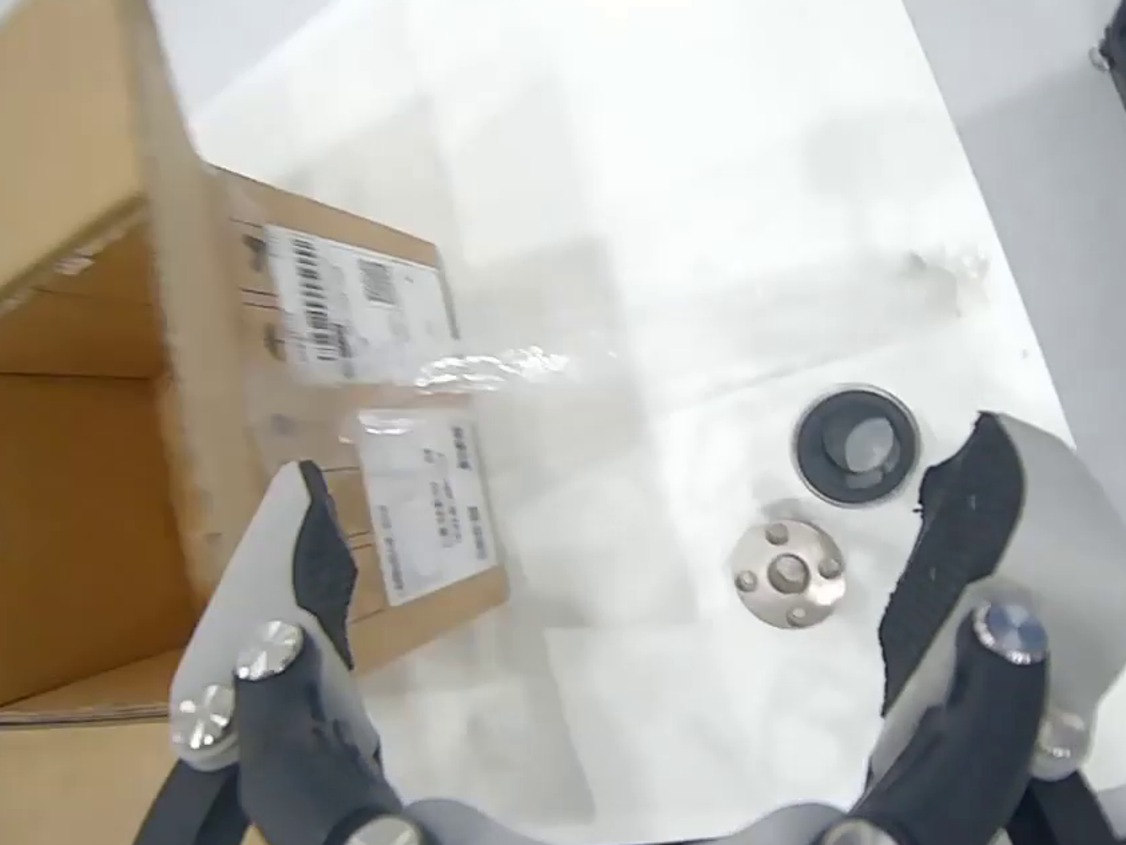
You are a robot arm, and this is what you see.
How broad is the round metal flange seen at 785,566?
1: 17.5 cm 2: 8.2 cm 3: 12.0 cm 4: 5.7 cm
Answer: 4
Of the round metal flange seen at 785,566 and the box, which has the smaller depth?
1: the box 2: the round metal flange
Answer: 2
